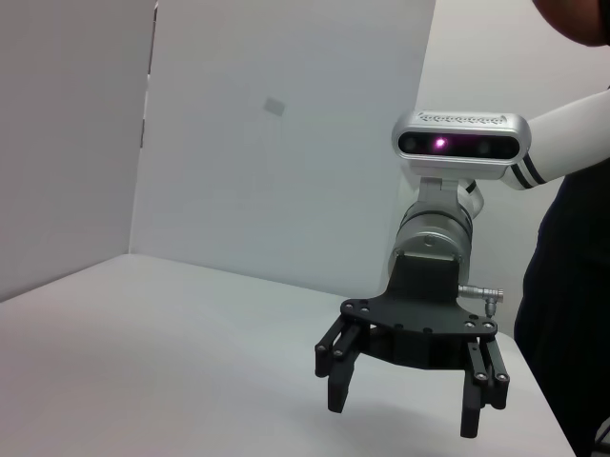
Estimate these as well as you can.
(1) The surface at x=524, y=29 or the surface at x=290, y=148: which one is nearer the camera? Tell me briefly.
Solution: Closer: the surface at x=290, y=148
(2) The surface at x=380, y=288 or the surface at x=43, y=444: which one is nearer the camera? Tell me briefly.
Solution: Closer: the surface at x=43, y=444
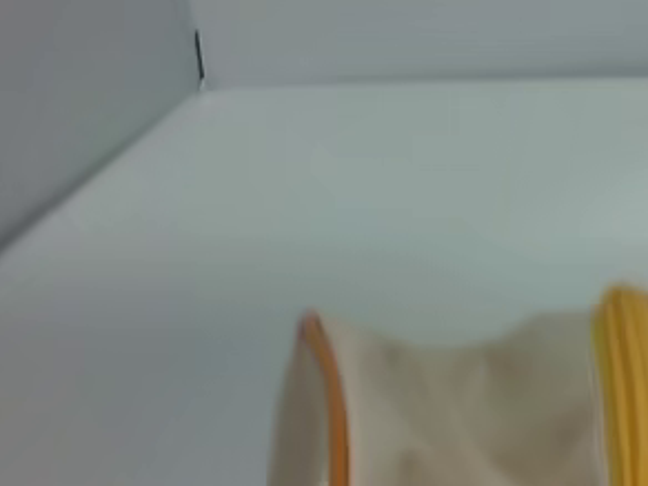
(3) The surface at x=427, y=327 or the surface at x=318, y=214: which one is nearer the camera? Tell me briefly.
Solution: Closer: the surface at x=427, y=327
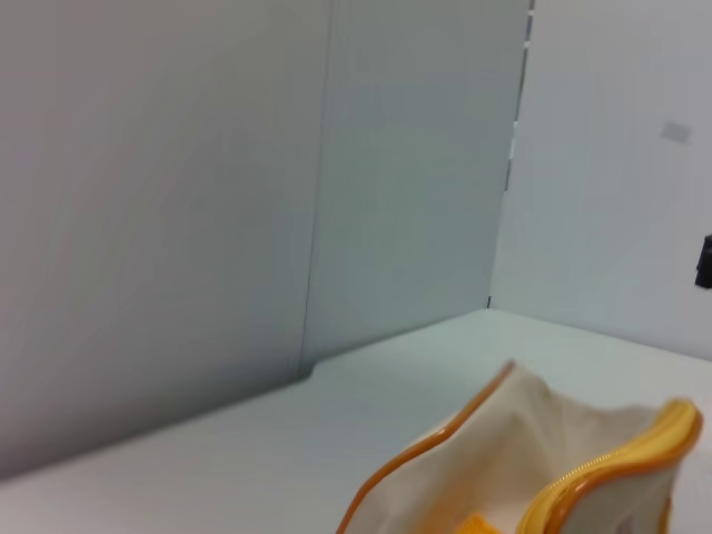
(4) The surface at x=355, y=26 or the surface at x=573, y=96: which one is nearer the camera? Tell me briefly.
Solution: Closer: the surface at x=355, y=26
